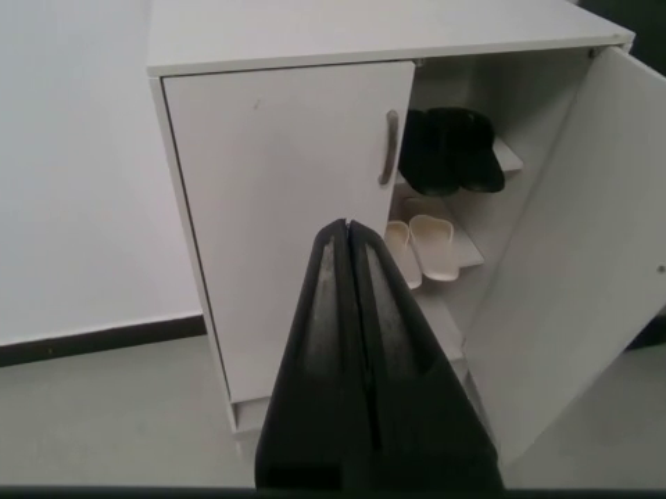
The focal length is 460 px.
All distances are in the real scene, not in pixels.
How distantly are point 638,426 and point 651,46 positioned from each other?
885 millimetres

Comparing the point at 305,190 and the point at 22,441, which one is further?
the point at 22,441

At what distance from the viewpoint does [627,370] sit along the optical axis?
4.040 ft

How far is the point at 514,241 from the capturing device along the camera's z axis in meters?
0.822

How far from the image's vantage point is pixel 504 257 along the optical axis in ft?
2.814

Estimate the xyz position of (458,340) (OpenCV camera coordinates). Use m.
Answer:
(0.286, 0.209, 1.056)

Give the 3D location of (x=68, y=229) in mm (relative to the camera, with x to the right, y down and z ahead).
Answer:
(-522, -40, 874)

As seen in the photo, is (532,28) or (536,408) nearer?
(532,28)

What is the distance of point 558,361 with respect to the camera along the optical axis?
777mm

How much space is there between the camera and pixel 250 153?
20.21 inches

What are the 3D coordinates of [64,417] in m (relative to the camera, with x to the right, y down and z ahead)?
(-0.614, 0.385, 1.003)

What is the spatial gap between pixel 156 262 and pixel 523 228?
2.431 ft

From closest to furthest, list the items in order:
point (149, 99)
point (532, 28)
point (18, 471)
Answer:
point (532, 28)
point (149, 99)
point (18, 471)

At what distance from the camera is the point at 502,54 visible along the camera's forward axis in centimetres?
77.8

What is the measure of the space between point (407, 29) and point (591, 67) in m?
0.263

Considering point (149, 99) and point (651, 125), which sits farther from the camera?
point (149, 99)

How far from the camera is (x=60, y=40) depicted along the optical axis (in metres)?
0.660

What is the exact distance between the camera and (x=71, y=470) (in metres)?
0.933

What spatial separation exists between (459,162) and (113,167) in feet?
1.978

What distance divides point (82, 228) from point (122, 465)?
0.513 metres

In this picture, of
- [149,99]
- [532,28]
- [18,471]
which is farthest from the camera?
[18,471]

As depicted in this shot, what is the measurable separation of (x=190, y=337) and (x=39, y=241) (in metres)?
0.432

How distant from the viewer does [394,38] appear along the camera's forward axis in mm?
492
